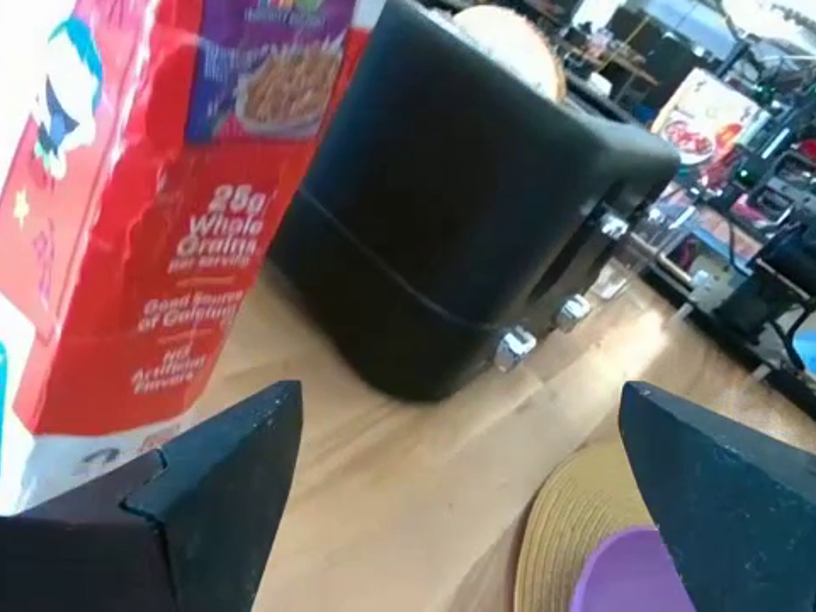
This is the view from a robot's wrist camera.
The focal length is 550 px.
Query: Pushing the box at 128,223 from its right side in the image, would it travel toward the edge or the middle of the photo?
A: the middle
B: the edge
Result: B: the edge
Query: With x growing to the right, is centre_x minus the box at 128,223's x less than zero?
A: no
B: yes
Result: A: no
